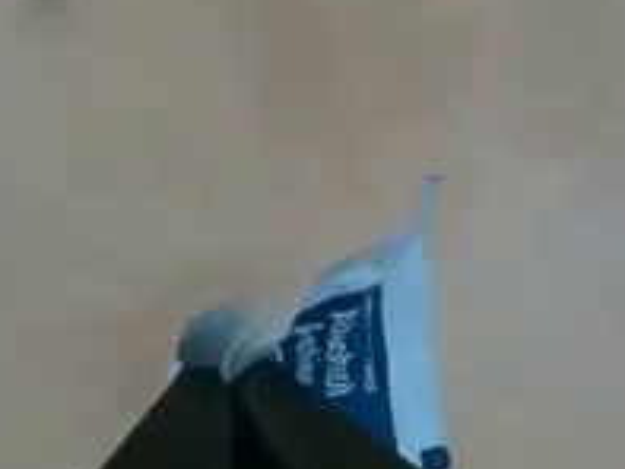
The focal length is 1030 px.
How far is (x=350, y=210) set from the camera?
0.719 ft

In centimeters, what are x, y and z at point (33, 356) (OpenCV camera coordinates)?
(-6.3, 2.8, 22.7)

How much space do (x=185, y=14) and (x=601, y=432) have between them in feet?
0.432

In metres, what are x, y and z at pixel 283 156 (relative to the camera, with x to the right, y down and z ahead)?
(-0.007, -0.016, 0.213)

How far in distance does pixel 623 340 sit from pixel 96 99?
0.406ft

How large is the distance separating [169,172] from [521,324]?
3.25 inches

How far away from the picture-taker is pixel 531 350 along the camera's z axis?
235mm

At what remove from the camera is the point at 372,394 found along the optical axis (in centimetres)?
11.5

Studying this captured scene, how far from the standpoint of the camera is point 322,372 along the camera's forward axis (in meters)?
0.112

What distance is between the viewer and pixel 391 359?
0.116 m

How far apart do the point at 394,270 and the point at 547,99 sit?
0.352 feet

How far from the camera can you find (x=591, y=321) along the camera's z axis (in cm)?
23.4

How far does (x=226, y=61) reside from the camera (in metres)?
0.204

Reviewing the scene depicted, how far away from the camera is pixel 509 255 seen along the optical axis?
226mm

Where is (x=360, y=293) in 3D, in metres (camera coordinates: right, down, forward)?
(0.005, 0.006, 0.114)

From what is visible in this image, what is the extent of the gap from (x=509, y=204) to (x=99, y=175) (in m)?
0.084

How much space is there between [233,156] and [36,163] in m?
0.041

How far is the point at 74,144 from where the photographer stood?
8.20 inches
